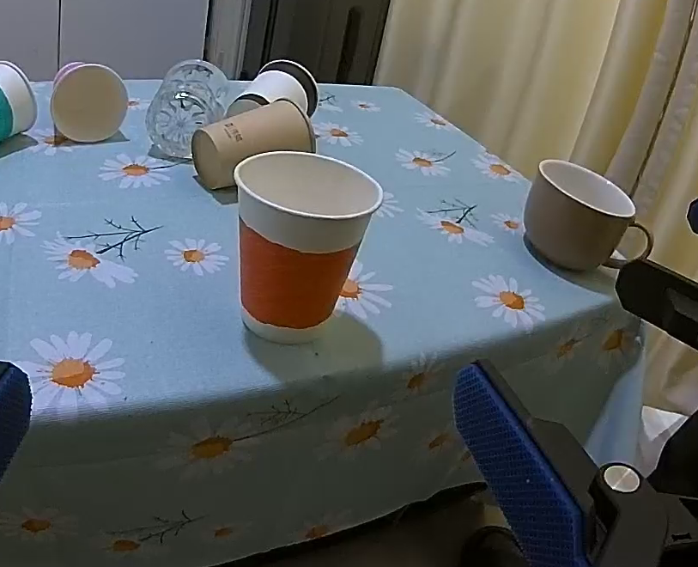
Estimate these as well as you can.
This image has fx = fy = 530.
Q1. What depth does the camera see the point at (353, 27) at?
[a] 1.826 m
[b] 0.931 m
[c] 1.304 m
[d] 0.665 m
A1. [c] 1.304 m

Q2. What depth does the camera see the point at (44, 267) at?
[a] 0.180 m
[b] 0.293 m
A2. [b] 0.293 m

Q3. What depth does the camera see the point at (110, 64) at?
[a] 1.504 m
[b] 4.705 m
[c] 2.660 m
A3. [a] 1.504 m

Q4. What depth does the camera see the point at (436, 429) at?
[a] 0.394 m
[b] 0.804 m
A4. [a] 0.394 m

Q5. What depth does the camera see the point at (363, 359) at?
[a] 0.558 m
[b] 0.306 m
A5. [b] 0.306 m

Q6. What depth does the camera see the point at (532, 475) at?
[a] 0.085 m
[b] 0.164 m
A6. [a] 0.085 m

